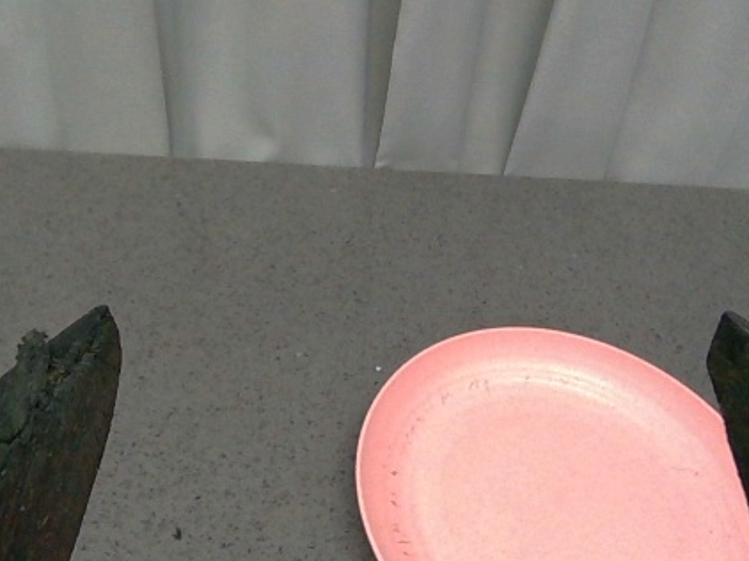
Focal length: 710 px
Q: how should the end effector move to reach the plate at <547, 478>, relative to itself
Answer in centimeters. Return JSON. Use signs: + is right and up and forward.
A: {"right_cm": 10.7, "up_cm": -27.0, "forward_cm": 19.2}
